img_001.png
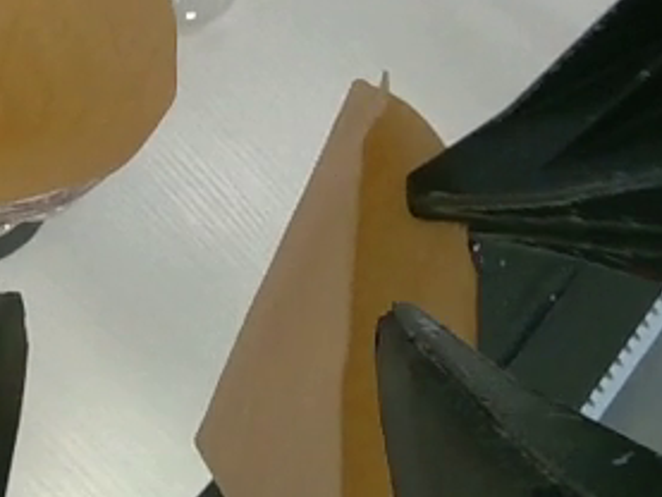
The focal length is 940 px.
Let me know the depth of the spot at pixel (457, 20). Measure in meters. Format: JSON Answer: {"value_m": 0.610}
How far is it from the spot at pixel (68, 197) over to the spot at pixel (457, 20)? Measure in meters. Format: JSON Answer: {"value_m": 0.391}
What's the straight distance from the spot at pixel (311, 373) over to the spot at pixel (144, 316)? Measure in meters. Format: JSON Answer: {"value_m": 0.308}
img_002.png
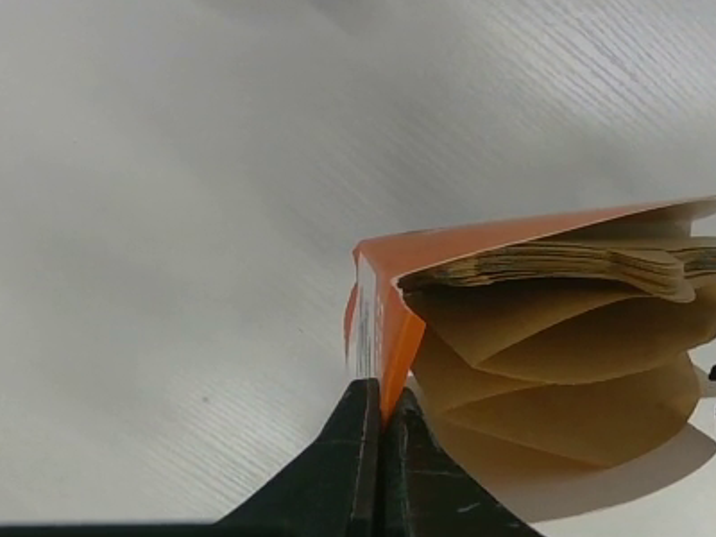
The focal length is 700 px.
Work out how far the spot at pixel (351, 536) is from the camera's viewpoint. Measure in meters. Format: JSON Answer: {"value_m": 0.072}
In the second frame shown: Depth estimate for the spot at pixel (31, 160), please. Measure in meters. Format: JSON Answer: {"value_m": 0.327}
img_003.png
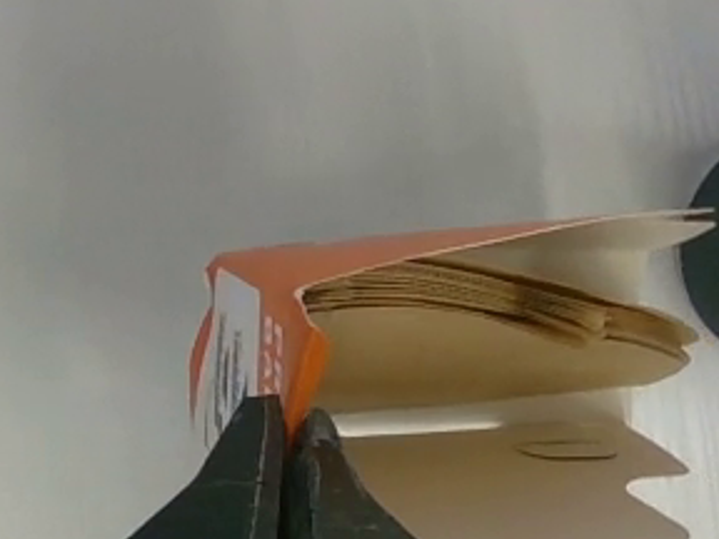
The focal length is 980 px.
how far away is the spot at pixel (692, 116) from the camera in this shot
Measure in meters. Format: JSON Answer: {"value_m": 0.365}
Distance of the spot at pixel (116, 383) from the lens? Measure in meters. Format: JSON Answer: {"value_m": 0.346}
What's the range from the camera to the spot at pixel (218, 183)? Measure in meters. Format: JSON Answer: {"value_m": 0.344}
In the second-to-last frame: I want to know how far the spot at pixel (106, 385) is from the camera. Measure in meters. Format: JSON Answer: {"value_m": 0.349}
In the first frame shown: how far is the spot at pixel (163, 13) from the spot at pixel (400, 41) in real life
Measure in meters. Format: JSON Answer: {"value_m": 0.318}
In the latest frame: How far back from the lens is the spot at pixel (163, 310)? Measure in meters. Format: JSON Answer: {"value_m": 0.346}
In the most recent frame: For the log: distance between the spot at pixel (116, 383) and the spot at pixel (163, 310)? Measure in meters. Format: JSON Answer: {"value_m": 0.032}
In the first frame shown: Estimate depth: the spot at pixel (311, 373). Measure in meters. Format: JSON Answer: {"value_m": 0.209}
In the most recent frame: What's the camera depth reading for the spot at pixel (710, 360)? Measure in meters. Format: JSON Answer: {"value_m": 0.374}
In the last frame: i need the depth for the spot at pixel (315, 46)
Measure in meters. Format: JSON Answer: {"value_m": 0.345}
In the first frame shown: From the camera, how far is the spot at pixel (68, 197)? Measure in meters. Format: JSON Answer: {"value_m": 0.277}
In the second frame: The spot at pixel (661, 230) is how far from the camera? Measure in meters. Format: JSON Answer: {"value_m": 0.183}
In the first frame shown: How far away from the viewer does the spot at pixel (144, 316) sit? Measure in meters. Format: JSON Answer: {"value_m": 0.502}
